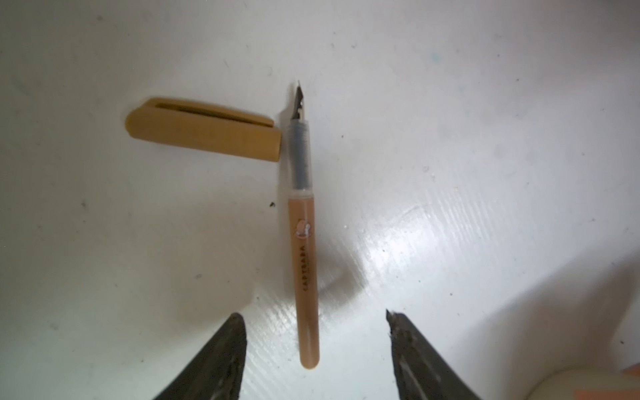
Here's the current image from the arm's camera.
[request] How far back from the lens is the point at (54, 318)? Use a full sentence.
[reply] From where the picture was taken, the point at (54, 318) is about 9.9 centimeters away.
[request] Could you work out the distance between the point at (57, 347) and the point at (552, 64)? Use a full sentence.
[reply] The distance from the point at (57, 347) to the point at (552, 64) is 26.8 centimeters.
[request] For this image, is the point at (327, 261) less than 20 centimeters away from the camera? Reply YES or NO.
[reply] YES
[request] If I'm looking through this camera, how far away is the point at (317, 299)? Use a full sentence.
[reply] Measured from the camera, the point at (317, 299) is 11.3 centimeters away.
[request] In three-dimensional space, how far apart are the point at (317, 299) and the point at (323, 157)? Use a full sentence.
[reply] Between the point at (317, 299) and the point at (323, 157), the distance is 6.6 centimeters.
